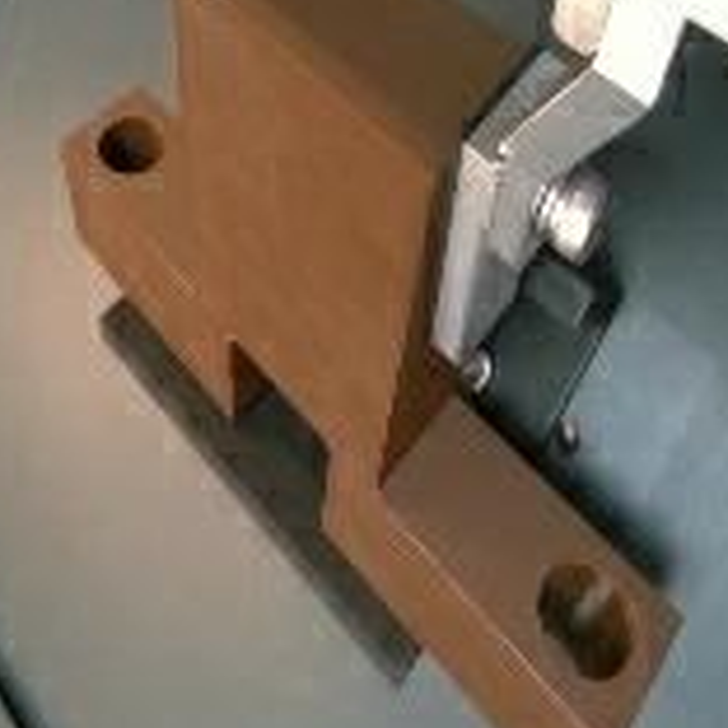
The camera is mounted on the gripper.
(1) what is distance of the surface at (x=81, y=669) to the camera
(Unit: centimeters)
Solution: 28.2 centimeters
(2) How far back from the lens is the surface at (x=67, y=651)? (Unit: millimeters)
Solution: 286 millimeters
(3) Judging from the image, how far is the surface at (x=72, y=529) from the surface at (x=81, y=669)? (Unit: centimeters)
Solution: 4.2 centimeters
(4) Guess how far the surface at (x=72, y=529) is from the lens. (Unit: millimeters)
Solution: 281 millimeters
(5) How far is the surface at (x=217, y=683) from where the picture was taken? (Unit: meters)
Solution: 0.252 meters
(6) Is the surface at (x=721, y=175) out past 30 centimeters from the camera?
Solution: No
